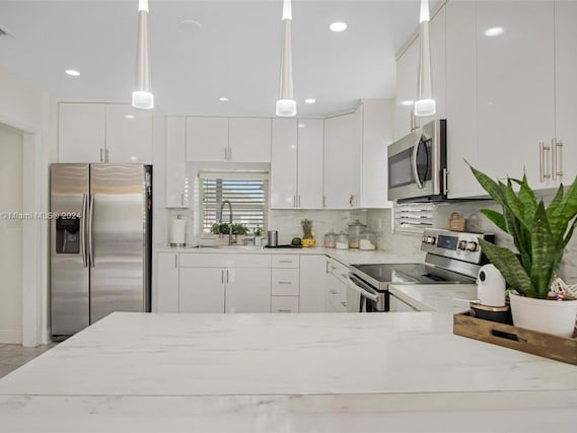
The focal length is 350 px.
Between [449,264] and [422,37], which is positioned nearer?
[422,37]

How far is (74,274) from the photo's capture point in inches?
140

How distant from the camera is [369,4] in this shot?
1994 mm

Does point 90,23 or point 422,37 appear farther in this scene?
point 90,23

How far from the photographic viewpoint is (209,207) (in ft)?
15.2

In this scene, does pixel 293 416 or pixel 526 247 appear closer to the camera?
pixel 293 416

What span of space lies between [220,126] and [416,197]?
8.84 ft

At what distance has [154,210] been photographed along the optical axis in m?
3.86

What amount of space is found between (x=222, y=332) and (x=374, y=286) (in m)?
1.23

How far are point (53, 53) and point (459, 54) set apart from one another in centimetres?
279

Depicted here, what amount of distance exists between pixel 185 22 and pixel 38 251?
2.76 metres

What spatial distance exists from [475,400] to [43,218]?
3.97 metres

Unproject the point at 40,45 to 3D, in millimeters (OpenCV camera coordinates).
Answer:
(-1788, -1233, 2481)

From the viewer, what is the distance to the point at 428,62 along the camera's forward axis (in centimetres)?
106

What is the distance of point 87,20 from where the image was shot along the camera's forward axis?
7.05ft

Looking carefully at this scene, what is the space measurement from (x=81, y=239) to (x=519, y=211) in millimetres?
3704

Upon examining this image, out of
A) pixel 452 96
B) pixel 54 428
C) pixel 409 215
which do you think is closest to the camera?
pixel 54 428

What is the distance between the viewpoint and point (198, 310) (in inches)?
153

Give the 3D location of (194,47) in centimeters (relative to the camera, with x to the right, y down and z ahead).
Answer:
(-67, -120, 249)

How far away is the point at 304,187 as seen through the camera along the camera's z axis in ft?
13.8

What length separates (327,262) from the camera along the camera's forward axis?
3.85 m

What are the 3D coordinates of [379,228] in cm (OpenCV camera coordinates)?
(103, 14, 405)

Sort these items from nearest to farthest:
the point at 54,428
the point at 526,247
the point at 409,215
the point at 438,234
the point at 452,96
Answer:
the point at 54,428 < the point at 526,247 < the point at 452,96 < the point at 438,234 < the point at 409,215
